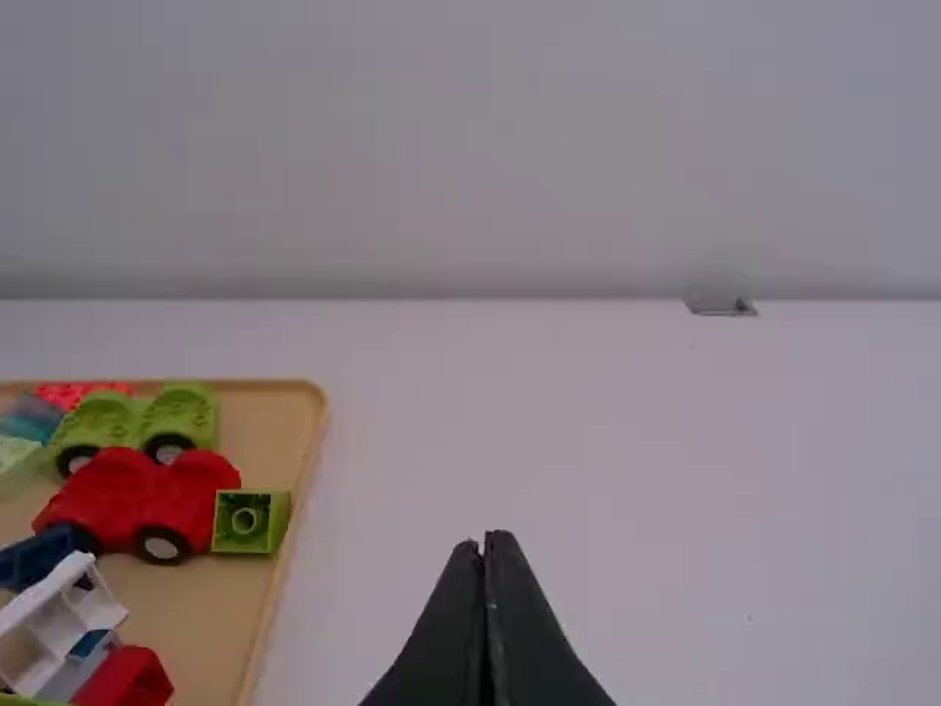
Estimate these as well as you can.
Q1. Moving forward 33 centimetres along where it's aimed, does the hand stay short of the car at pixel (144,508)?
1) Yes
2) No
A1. 2

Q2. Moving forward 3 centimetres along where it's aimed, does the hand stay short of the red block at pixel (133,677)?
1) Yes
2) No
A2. 1

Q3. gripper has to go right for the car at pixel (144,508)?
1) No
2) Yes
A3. 1

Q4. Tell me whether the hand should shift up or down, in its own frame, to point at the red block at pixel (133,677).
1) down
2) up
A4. 1

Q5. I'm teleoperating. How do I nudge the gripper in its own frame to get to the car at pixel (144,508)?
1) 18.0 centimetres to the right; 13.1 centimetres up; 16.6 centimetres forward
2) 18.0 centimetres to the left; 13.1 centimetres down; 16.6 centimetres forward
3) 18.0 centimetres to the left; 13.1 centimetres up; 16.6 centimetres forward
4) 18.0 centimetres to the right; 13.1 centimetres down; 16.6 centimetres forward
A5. 2

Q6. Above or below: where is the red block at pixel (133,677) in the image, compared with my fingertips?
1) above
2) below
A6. 2

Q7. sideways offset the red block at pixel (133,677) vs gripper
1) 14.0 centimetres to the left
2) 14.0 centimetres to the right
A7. 1

